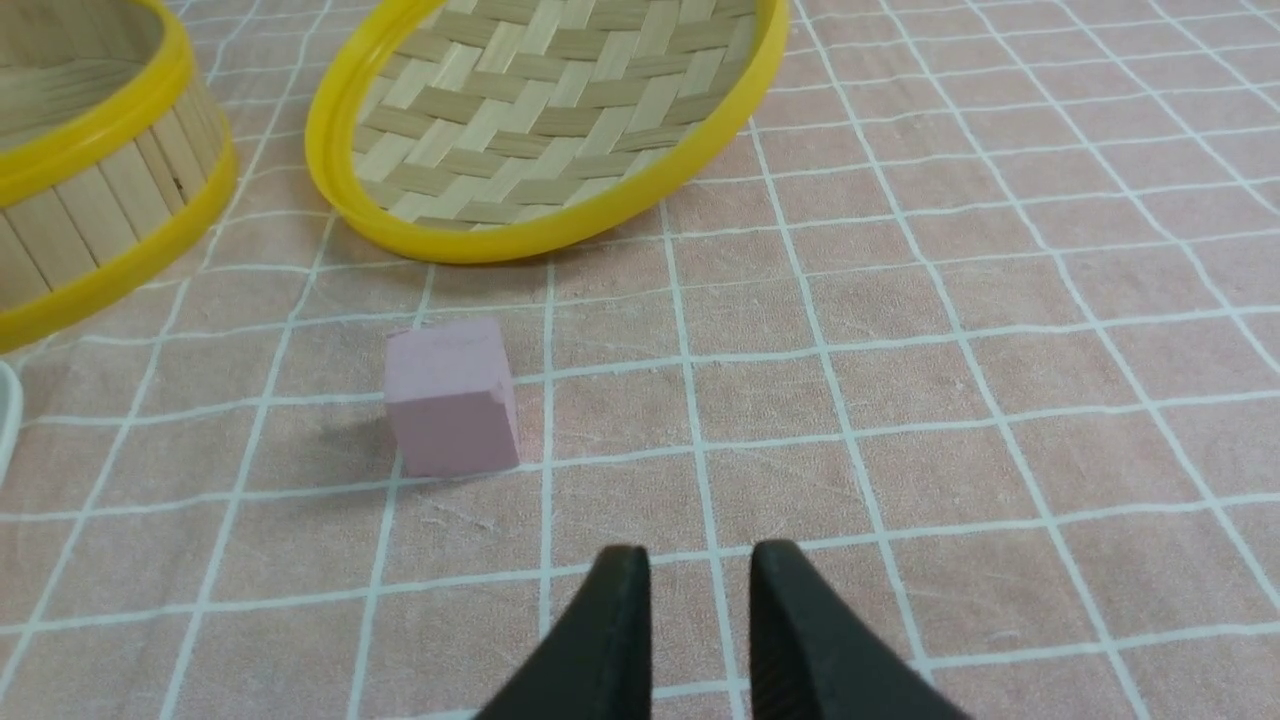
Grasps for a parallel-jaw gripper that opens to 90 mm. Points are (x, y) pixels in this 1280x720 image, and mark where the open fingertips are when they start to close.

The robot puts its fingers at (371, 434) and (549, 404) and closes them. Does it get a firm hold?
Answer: Yes

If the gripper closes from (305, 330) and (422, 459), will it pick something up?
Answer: No

